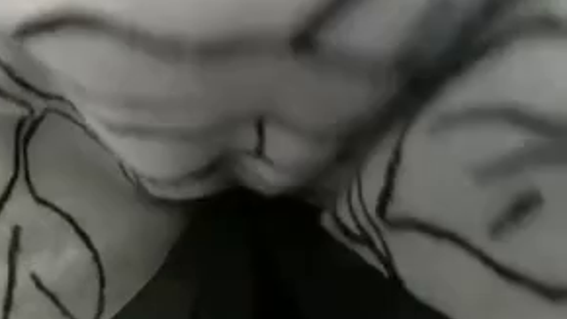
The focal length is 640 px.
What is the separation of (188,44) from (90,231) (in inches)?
1.71

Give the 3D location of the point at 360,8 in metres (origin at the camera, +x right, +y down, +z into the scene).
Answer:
(0.010, -0.020, 0.083)

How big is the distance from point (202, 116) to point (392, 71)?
0.089ft

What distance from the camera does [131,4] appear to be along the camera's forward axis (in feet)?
0.26

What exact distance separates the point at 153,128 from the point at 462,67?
0.04 metres

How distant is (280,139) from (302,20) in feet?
0.07

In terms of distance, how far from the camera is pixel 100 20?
82 millimetres

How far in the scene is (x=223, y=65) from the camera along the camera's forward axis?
85mm

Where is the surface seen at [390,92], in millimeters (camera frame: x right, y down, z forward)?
(15, -10, 92)

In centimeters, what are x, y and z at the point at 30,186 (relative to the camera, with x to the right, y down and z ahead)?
(-4.4, 0.5, 10.6)

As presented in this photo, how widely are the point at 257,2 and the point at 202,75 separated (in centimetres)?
1.3

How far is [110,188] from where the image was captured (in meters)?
0.11

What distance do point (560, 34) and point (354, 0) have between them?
1.10 inches

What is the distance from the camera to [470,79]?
91 millimetres

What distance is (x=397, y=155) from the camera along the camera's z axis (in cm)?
9.7

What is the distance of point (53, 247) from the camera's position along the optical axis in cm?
10.7

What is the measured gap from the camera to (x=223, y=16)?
0.08 metres

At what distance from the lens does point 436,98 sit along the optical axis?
93mm
